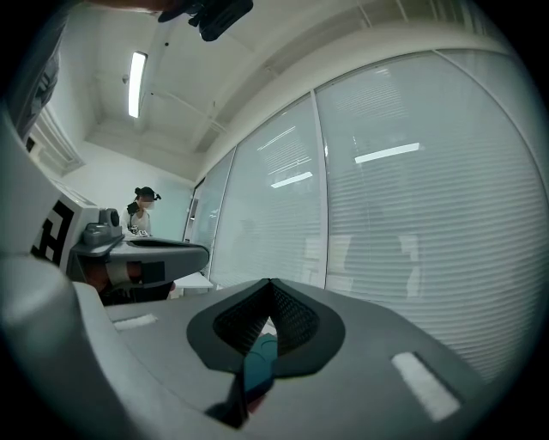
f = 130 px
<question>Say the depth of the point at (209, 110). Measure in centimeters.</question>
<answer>174.0 centimeters.</answer>
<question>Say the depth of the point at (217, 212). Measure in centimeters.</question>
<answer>129.4 centimeters.</answer>
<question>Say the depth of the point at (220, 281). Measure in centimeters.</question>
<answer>94.4 centimeters.</answer>
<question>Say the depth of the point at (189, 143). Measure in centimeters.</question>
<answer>262.2 centimeters.</answer>
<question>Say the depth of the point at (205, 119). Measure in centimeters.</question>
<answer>197.5 centimeters.</answer>
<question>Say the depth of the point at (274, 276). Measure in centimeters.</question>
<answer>61.1 centimeters.</answer>
